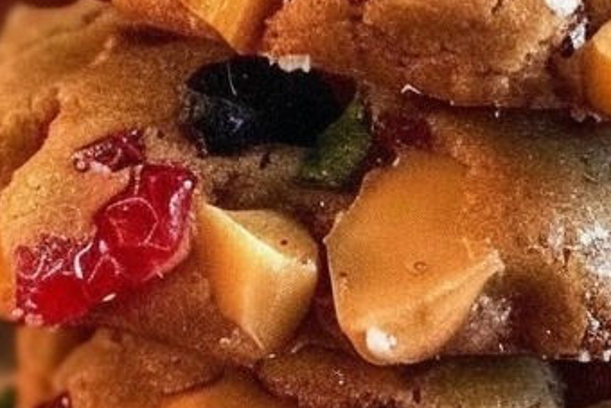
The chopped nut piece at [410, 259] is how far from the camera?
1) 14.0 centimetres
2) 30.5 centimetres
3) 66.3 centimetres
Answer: 2)
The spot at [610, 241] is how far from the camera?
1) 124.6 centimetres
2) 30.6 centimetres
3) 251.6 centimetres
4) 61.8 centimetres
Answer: 2)
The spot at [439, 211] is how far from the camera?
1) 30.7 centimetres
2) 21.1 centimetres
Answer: 1)
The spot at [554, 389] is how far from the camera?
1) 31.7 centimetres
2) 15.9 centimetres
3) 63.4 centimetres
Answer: 1)
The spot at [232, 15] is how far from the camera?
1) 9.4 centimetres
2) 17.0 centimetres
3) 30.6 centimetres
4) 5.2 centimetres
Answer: 3)
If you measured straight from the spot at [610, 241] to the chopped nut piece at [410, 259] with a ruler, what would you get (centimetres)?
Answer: 1.4 centimetres
